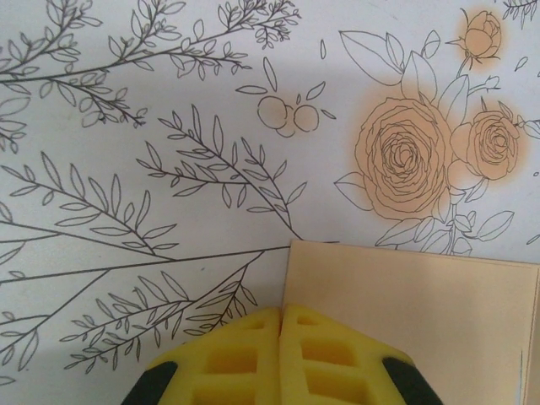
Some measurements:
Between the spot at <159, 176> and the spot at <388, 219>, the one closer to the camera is the spot at <159, 176>.
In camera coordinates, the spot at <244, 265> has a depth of nine centimetres.
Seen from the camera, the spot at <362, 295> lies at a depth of ten centimetres.
